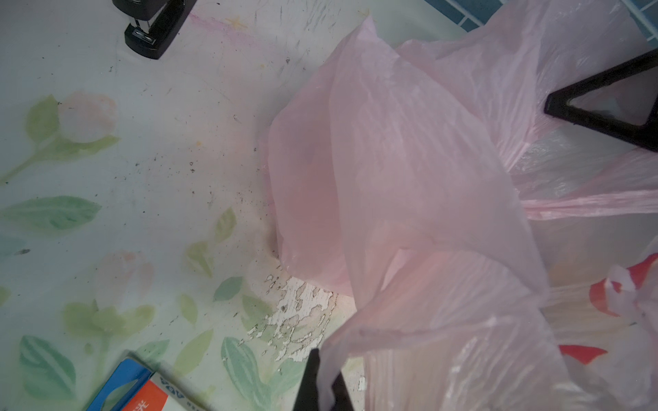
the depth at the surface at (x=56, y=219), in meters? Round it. approximately 0.18 m
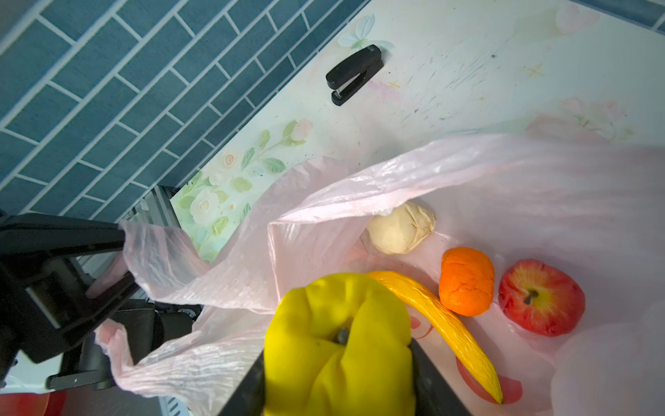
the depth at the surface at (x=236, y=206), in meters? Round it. approximately 0.43 m
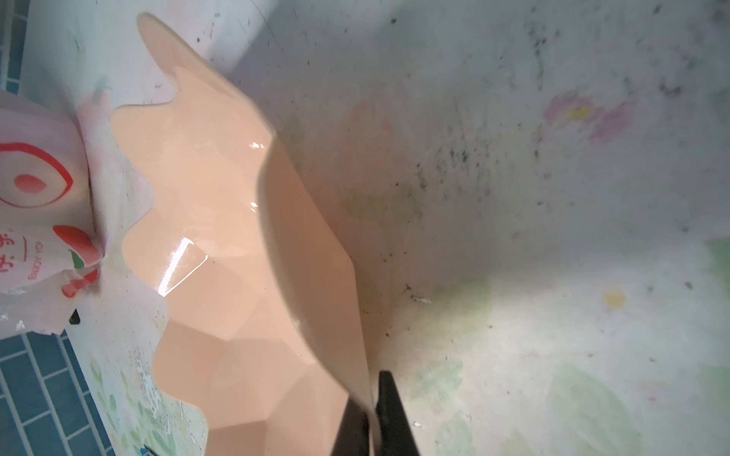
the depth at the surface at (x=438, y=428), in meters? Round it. approximately 0.15 m
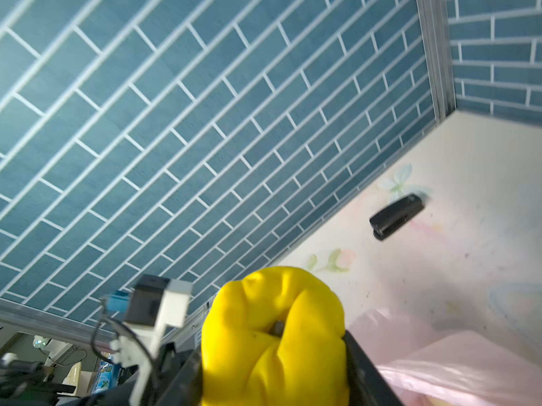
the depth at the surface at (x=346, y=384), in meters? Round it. approximately 0.08 m
